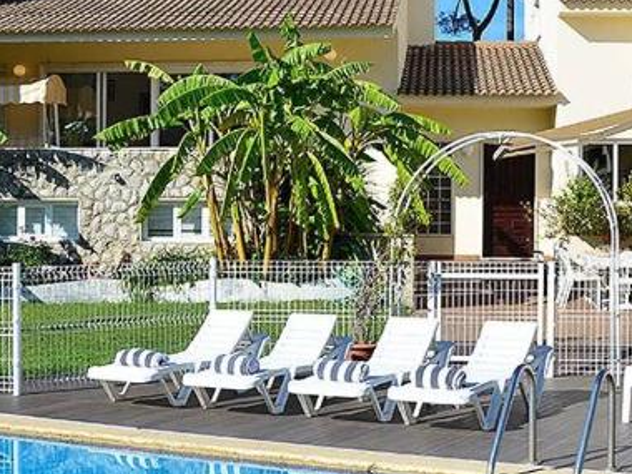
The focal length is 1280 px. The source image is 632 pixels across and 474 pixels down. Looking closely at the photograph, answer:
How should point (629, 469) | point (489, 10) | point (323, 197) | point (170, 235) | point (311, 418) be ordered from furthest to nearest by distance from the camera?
point (489, 10), point (170, 235), point (323, 197), point (311, 418), point (629, 469)

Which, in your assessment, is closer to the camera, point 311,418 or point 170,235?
point 311,418

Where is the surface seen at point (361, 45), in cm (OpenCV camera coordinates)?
(100, -417, 2796)

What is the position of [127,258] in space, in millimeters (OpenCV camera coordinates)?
(-3829, 440, 26003)

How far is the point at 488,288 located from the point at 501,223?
42.0 ft

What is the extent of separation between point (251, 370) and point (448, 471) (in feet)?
11.6

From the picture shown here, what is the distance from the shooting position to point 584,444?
29.9 feet

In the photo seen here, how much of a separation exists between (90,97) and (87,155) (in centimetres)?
408

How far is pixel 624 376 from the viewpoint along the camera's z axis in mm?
12731

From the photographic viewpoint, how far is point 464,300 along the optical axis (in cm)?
1500

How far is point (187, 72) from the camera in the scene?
93.5 ft

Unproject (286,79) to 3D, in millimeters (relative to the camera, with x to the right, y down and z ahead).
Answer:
(-445, -2421, 19654)

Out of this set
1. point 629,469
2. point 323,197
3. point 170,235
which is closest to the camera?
point 629,469

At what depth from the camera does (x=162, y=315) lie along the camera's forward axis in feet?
49.6

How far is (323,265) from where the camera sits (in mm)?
15147

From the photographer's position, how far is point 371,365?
13.5 meters

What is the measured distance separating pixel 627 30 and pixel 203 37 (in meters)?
9.00

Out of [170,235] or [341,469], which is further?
[170,235]

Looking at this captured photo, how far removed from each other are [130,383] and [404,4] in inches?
679

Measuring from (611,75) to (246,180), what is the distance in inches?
416

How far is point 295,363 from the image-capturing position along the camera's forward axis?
14.0 m

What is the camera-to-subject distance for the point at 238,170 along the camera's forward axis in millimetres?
19398

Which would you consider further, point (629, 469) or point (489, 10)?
point (489, 10)
